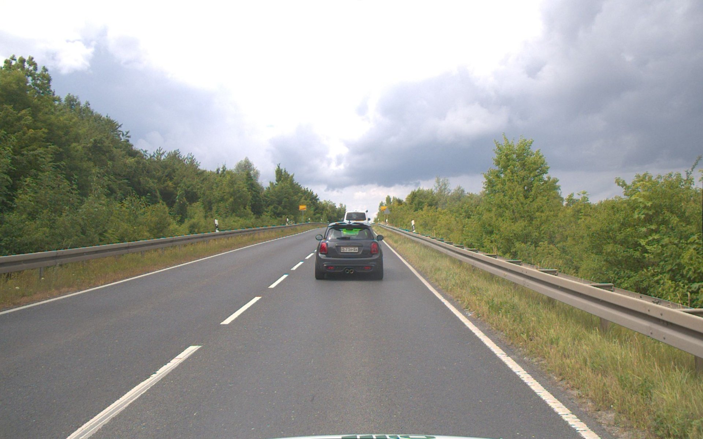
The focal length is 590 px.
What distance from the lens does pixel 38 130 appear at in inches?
1199

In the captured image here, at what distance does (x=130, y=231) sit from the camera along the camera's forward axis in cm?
2267

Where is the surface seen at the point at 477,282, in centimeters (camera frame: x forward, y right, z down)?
(1227, 249, 132)

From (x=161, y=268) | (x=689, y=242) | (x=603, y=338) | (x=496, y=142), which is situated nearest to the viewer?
(x=603, y=338)

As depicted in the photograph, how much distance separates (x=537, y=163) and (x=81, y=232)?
611 inches

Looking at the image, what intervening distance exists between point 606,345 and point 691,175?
653 centimetres

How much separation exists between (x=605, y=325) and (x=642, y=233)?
128 inches

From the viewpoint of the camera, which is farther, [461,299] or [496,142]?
[496,142]

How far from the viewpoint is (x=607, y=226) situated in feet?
33.1

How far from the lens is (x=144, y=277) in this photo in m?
15.1

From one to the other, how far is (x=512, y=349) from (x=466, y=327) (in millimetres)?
1434

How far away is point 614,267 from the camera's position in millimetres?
10424

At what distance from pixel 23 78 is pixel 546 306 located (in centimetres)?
3089

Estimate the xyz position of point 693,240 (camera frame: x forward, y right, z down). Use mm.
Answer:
(7774, 4418, 310)

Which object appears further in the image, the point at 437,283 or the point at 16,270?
the point at 437,283

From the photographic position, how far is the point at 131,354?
21.5 ft

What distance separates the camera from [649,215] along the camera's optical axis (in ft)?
32.7

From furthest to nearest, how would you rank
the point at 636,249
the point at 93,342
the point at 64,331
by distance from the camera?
the point at 636,249, the point at 64,331, the point at 93,342

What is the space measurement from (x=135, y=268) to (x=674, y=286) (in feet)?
42.1

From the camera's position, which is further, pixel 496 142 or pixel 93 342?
pixel 496 142

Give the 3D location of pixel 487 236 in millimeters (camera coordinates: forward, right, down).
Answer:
(19507, 4305, 657)

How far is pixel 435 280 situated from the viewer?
47.6 ft

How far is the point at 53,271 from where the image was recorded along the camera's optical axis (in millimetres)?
13726
